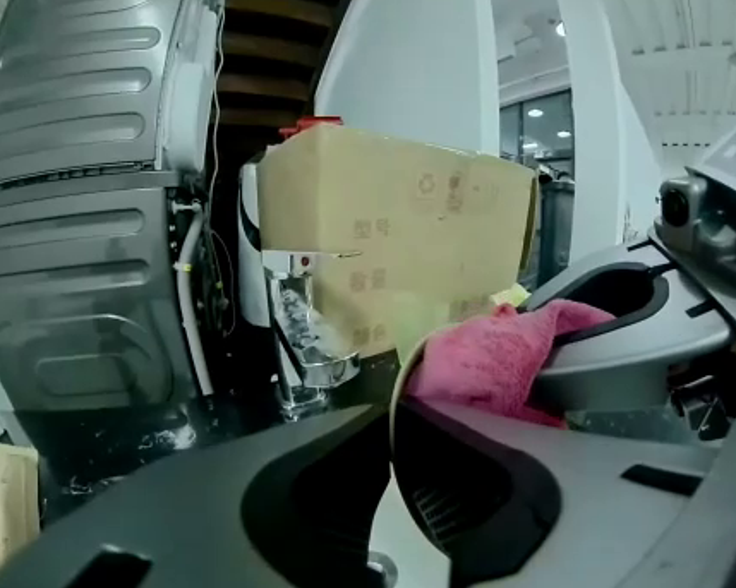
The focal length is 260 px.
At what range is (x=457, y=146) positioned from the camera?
2.410 feet

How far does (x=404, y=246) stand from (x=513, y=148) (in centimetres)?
509.8

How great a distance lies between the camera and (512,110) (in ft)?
12.10

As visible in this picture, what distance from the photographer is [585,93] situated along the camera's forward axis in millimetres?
834

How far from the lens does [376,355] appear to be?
38.6 centimetres

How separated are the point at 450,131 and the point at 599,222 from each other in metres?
0.95

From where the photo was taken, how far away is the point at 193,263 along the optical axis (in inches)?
19.14

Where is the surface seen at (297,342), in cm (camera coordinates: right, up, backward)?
(-5.1, -3.5, -18.9)

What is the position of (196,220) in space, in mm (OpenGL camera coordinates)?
(-387, 156, -517)

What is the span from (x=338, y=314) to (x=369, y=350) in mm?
90

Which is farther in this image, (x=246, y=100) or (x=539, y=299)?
(x=246, y=100)

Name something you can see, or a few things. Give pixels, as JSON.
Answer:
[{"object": "bowl", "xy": [405, 372]}, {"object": "cloth", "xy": [476, 357]}]

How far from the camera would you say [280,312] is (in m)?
0.24

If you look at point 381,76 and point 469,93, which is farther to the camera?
point 381,76

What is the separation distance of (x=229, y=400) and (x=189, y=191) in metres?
0.48

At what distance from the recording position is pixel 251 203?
1.13m

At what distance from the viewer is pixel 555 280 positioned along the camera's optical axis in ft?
0.44

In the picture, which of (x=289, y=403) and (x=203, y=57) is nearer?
(x=289, y=403)
